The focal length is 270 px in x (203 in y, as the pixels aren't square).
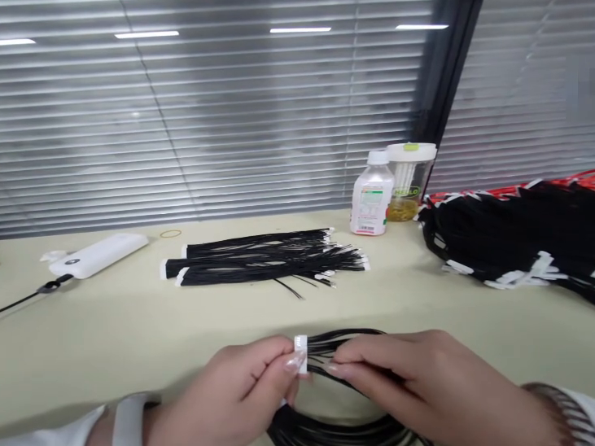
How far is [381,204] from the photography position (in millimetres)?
457

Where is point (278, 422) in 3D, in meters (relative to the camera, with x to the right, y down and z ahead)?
(-0.012, 0.173, 0.155)

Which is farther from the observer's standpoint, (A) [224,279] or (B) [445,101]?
(B) [445,101]

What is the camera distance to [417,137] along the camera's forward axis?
0.613m

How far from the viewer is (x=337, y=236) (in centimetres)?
49.9

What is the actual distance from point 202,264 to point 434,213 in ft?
1.374

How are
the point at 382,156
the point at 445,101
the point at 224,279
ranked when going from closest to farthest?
1. the point at 224,279
2. the point at 382,156
3. the point at 445,101

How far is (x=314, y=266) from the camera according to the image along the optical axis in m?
0.381

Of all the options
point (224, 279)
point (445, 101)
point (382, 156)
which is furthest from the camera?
point (445, 101)

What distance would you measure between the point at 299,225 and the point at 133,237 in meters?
0.331

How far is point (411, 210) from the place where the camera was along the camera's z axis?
22.18 inches

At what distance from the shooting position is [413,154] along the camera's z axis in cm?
47.9

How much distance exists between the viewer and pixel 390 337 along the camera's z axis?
0.160 meters

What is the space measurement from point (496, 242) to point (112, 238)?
62.6 centimetres

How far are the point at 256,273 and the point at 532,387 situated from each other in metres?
0.292

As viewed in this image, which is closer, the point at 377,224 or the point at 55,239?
the point at 377,224

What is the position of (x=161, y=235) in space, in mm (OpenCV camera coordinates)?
(-287, 35, 538)

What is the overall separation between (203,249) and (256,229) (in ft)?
0.442

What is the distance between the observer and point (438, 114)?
58.0 cm

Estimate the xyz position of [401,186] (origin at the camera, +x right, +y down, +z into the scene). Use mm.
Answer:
(193, -87, 534)

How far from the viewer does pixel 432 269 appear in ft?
1.245

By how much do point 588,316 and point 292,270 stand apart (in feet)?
1.069
